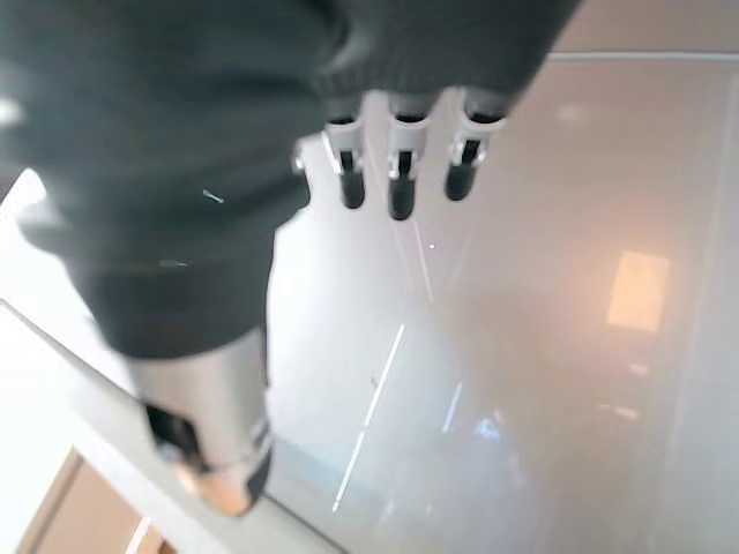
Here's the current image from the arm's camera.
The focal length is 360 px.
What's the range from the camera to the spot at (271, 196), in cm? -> The camera is 6.3cm from the spot at (271, 196).
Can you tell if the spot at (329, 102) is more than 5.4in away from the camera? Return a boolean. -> false
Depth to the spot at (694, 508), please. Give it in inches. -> The depth is 6.2in.
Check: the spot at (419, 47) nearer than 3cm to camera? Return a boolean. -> false
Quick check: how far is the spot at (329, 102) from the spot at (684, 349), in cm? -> Close to 21.5cm.
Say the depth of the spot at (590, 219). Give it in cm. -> Maybe 22.3cm.
